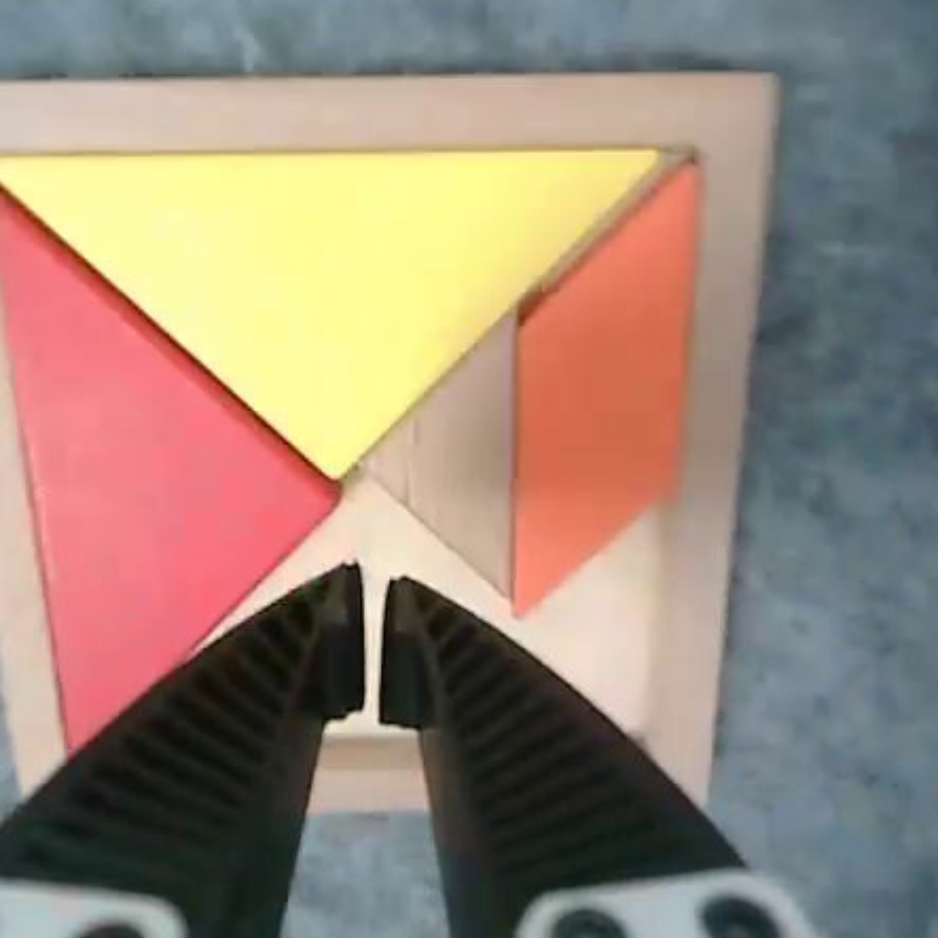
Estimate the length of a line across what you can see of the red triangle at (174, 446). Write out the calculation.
Real size ≈ 4.0 cm
Edge pixels: (28, 468), (271, 433)
Apparent size = √((271 − 28)² + (468 − 433)²) = 246 px
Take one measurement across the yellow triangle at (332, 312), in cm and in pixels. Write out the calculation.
Real size ≈ 4.9 cm
Edge pixels: (331, 154), (334, 478)
Apparent size = √((334 − 331)² + (478 − 154)²) = 324 px
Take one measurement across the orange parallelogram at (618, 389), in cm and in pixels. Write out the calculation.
Real size ≈ 2.6 cm
Edge pixels: (515, 383), (686, 394)
Apparent size = √((686 − 515)² + (394 − 383)²) = 171 px
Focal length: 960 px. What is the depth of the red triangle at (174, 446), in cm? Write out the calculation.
Depth = focal length × real size / apparent size = 960 × 4.0 / 246 = 15.6 cm
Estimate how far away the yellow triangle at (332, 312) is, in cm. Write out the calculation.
Depth = focal length × real size / apparent size = 960 × 4.9 / 324 = 14.5 cm
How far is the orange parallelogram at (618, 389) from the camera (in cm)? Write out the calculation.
Depth = focal length × real size / apparent size = 960 × 2.6 / 171 = 14.6 cm
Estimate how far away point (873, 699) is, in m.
0.170
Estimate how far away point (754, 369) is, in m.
0.154
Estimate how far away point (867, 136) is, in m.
0.144
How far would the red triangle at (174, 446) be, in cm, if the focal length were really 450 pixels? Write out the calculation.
Depth = focal length × real size / apparent size = 450 × 4.0 / 246 = 7.3 cm
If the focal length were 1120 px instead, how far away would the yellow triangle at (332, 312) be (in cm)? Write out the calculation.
Depth = focal length × real size / apparent size = 1120 × 4.9 / 324 = 16.9 cm
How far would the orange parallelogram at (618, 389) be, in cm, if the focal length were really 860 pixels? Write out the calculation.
Depth = focal length × real size / apparent size = 860 × 2.6 / 171 = 13.1 cm
